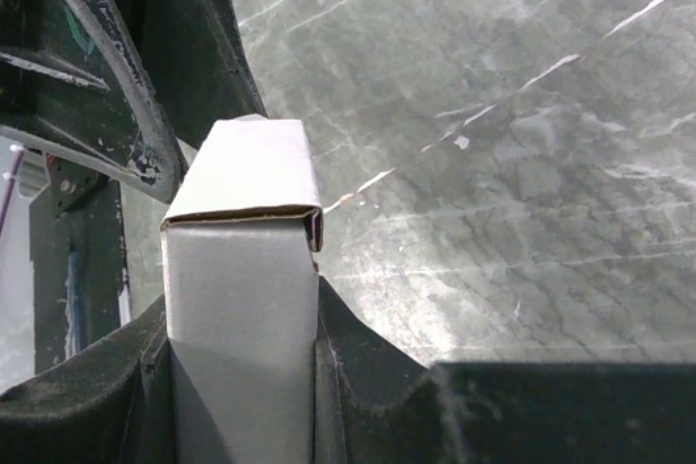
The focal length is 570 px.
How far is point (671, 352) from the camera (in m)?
0.203
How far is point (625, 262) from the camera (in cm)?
22.2
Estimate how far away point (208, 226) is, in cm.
8.9
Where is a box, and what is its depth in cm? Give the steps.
Pixel: (240, 225)
Endpoints: (167, 325), (315, 325)
Size in pixels = 315 - 167 = 148 px
Physical size: about 2.5 cm
Distance = focal length * physical size / size in pixels = 570 * 2.5 / 148 = 9.6 cm
